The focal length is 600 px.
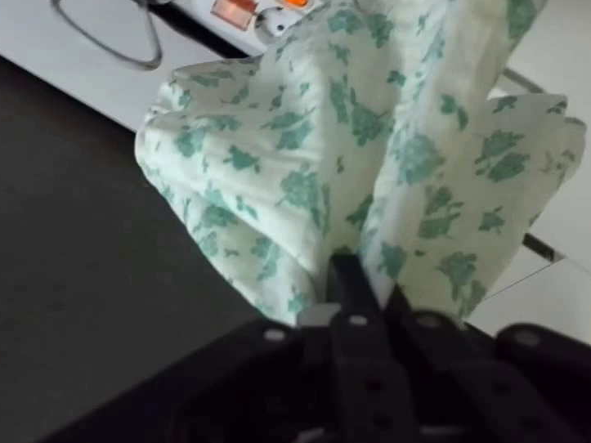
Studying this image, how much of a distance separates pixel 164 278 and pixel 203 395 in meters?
0.534

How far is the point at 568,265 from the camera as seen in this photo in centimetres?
70.8

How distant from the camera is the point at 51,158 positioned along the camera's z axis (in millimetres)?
620

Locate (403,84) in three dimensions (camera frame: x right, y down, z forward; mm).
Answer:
(31, -39, 175)

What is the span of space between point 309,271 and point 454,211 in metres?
0.051

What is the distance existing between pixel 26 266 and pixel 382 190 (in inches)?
18.95

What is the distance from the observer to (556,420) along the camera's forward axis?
0.093m

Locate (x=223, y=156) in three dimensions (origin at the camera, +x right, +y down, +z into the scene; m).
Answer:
(-0.021, -0.019, 0.176)

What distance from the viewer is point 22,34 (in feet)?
2.018

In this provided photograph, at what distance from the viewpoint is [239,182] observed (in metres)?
0.172

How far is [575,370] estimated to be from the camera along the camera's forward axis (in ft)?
0.374

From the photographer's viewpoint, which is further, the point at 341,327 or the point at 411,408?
the point at 341,327

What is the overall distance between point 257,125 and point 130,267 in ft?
1.496

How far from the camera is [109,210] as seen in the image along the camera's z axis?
0.625 m

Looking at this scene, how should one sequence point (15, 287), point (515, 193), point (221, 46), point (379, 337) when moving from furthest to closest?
point (221, 46), point (15, 287), point (515, 193), point (379, 337)

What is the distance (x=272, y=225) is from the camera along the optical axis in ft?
0.549

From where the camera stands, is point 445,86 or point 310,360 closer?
point 310,360

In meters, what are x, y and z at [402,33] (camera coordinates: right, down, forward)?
(0.031, -0.055, 0.180)

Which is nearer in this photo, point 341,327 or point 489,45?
point 341,327

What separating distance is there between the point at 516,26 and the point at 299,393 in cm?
11.2

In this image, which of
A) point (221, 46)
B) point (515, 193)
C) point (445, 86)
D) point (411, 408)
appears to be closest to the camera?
point (411, 408)

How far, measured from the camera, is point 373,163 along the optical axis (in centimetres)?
17.0
